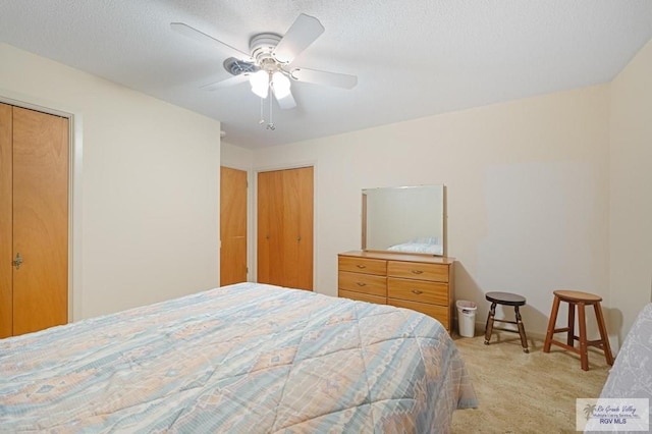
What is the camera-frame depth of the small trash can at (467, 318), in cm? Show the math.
Edge pixels: (465, 300), (465, 337)
Real span across the view ≈ 36.7 cm
Span in pixels = 337 - 300 = 37 px
Focal length ≈ 280 px
Depth = focal length · real span / span in pixels = 280 · 36.7 / 37 = 277.7 cm
